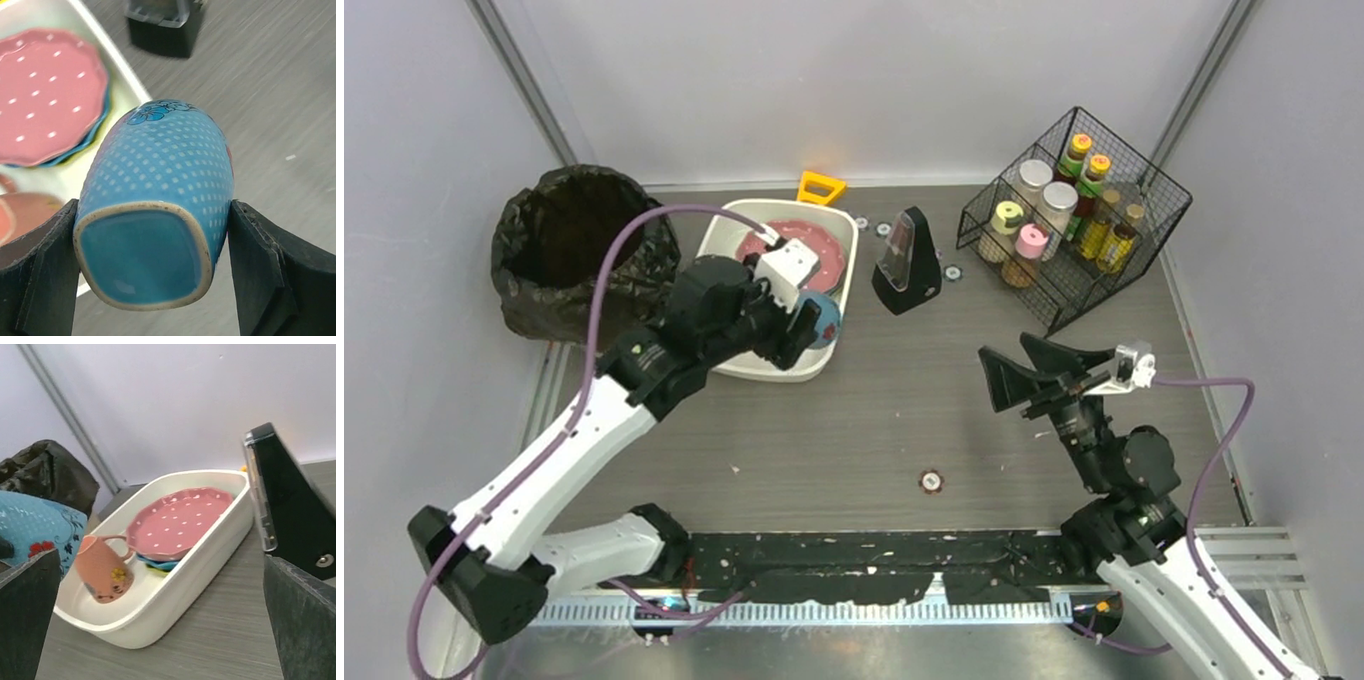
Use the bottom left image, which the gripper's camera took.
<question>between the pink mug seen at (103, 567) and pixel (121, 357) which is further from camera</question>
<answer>That would be pixel (121, 357).</answer>
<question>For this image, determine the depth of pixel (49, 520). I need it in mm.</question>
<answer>349 mm, roughly.</answer>
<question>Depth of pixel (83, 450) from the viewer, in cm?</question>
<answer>The camera is 105.0 cm from pixel (83, 450).</answer>
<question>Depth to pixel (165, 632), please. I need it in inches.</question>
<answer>Maybe 19.4 in.</answer>
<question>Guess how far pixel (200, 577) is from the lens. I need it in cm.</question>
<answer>51.4 cm or so.</answer>
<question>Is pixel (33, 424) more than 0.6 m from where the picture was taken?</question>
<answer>Yes</answer>
